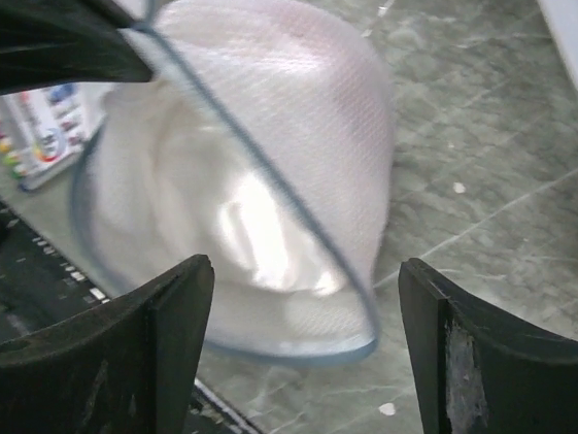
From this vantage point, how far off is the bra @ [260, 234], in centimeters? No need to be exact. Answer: The z-distance from the camera to the bra @ [260, 234] is 25 cm.
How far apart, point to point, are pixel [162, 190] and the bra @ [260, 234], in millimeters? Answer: Going straight from pixel [162, 190] to the bra @ [260, 234] covers 58 mm.
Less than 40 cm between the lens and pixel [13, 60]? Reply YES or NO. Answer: YES
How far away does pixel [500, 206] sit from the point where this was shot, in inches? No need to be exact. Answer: The z-distance from the camera to pixel [500, 206] is 11 in.
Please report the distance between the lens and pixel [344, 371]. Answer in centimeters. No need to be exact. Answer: The estimated depth of pixel [344, 371] from the camera is 31 cm.
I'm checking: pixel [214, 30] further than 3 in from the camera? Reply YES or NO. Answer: YES
